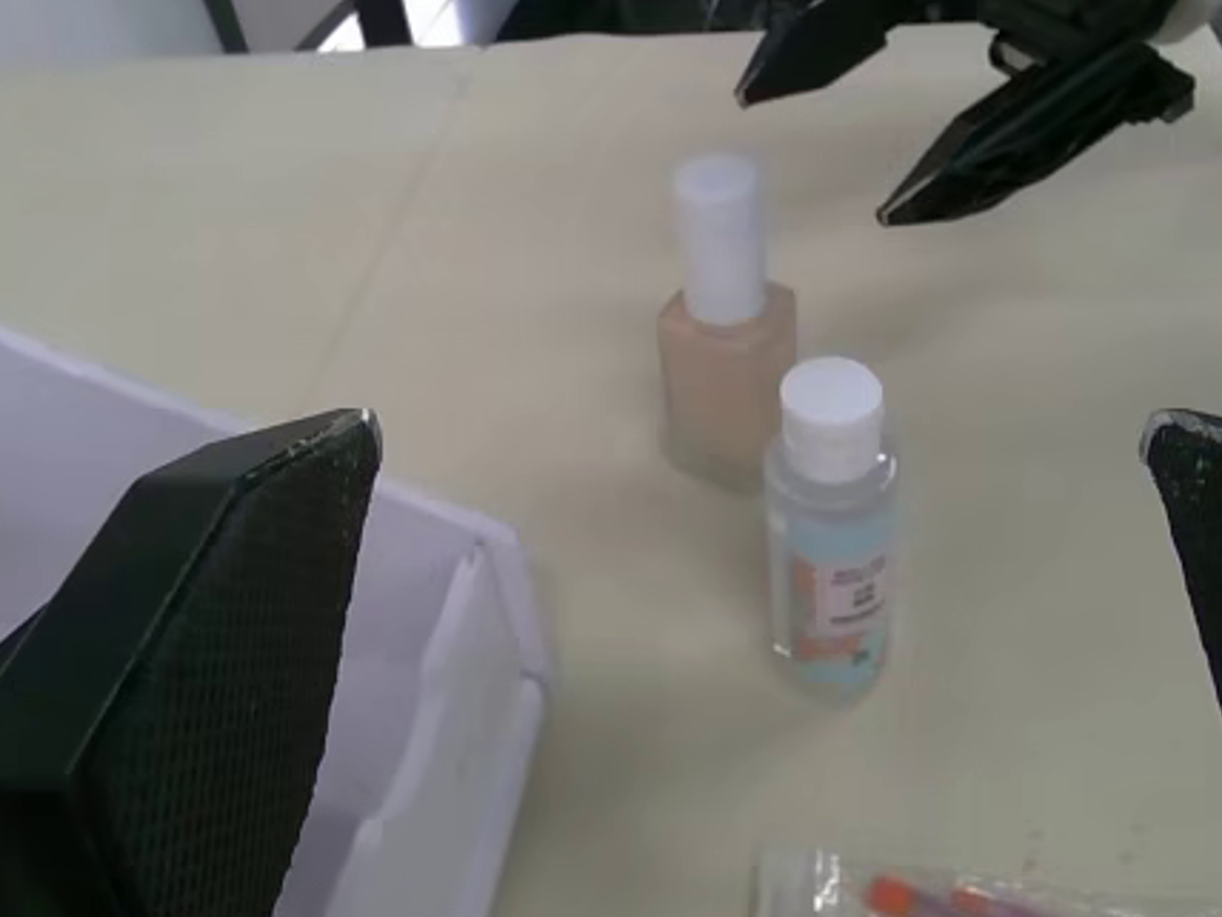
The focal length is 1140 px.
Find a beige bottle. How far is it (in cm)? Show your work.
Location: (729, 321)
Edge pixels: (660, 321), (795, 321)
Size in the image = 795 - 660 = 135 px
Physical size ~ 4.1 cm
Distance from the camera = focal length * physical size / size in the image = 1140 * 4.1 / 135 = 34.6 cm
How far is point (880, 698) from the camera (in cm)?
30.6
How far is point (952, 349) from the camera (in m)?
0.408
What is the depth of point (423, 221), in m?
0.520
